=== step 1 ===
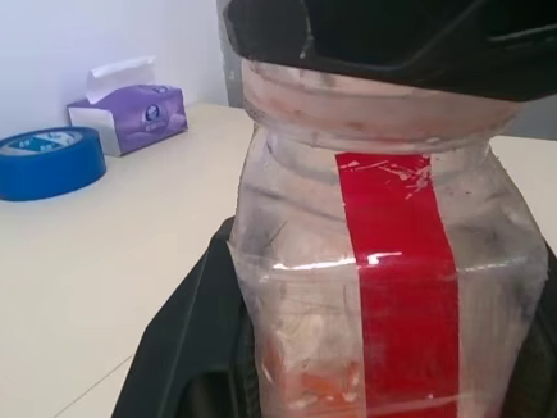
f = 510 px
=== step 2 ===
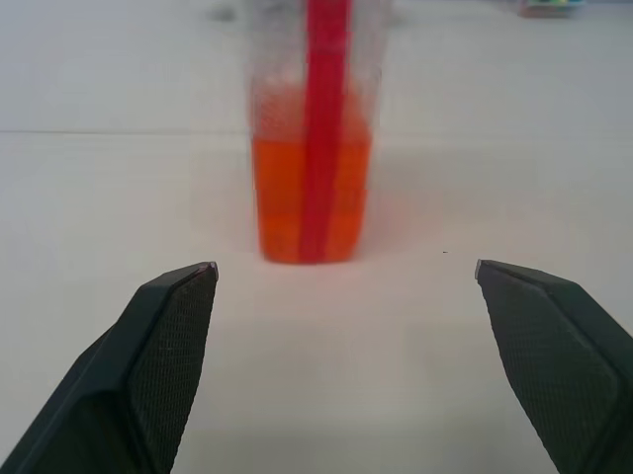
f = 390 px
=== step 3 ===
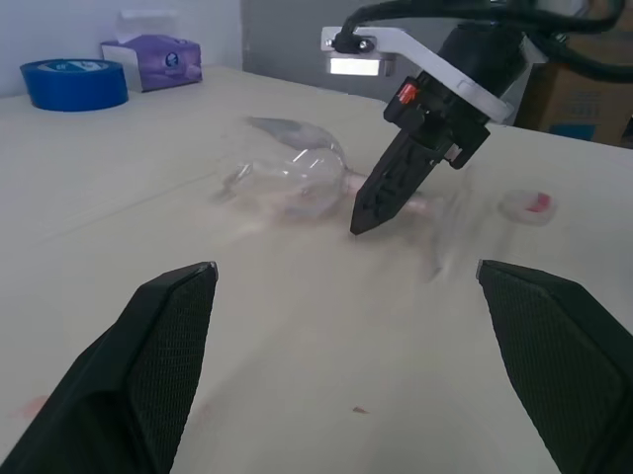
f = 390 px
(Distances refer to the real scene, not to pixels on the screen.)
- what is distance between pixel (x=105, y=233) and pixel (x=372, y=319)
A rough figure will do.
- ~19 cm.
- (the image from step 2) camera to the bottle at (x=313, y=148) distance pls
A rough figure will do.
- ~13 cm.
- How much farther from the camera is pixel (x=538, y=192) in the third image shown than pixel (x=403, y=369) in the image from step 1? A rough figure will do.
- 29 cm.
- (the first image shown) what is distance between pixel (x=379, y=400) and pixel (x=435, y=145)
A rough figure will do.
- ~3 cm.
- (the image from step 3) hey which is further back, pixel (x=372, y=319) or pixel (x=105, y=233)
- Pixel (x=105, y=233).
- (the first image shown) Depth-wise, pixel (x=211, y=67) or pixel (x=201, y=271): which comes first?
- Pixel (x=201, y=271).
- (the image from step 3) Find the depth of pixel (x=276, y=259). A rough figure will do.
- ~24 cm.
